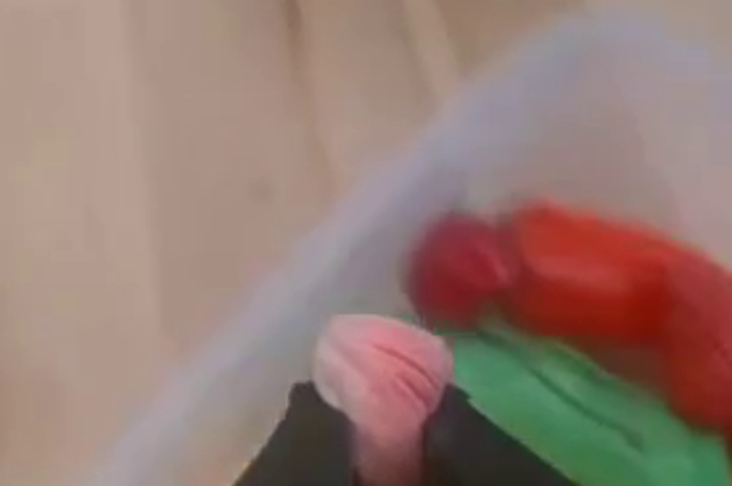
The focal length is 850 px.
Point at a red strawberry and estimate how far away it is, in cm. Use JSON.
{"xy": [463, 268], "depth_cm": 18.4}
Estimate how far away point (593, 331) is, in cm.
19.0
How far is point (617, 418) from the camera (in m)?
0.181
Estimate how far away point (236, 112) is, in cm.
24.7
